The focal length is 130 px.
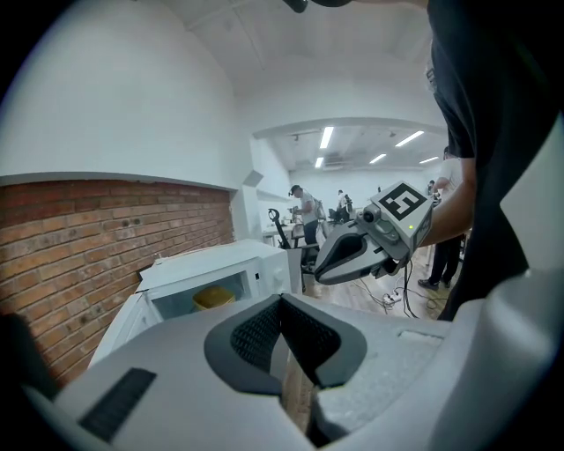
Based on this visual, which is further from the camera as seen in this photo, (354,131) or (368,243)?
(354,131)

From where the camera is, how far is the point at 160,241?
658mm

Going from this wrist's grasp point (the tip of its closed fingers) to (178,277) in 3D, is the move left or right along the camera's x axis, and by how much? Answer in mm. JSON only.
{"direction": "left", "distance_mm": 279}

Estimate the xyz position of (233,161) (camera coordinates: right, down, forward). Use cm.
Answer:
(-54.8, -74.0, 137.9)

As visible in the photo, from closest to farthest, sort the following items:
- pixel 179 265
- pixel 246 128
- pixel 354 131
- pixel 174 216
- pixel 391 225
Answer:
pixel 391 225, pixel 179 265, pixel 174 216, pixel 246 128, pixel 354 131

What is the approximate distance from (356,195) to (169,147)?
18.271 ft

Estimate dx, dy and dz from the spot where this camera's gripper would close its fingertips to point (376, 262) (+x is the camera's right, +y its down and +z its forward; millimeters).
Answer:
(117, -5, 41)

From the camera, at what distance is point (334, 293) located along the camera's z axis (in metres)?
1.517

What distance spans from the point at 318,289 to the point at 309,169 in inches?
180.34

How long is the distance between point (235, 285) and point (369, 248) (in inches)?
20.92

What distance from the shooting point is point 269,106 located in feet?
4.328

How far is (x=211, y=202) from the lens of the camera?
1.194 metres

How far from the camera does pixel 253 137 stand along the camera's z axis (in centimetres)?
147.3

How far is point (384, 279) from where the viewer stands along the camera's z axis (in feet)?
5.132

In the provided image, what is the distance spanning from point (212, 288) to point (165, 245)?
0.527 metres

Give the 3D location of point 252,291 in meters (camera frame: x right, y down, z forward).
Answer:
(-0.096, 0.210, 0.400)

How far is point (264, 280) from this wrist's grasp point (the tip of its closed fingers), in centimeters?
32.0

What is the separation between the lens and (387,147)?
333.3 centimetres

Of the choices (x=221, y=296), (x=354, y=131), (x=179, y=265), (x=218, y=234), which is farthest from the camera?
(x=354, y=131)

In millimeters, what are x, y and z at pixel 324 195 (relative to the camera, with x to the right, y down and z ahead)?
(1684, -1203, 5036)

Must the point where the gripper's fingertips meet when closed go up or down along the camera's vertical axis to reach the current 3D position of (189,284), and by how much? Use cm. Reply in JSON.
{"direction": "down", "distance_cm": 9.9}

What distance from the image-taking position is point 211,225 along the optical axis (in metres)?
1.168

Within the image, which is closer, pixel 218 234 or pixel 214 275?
pixel 214 275

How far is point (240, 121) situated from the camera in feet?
4.596

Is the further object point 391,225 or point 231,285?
point 231,285

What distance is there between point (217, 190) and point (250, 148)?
61.8cm

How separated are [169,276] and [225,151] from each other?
131.4 centimetres
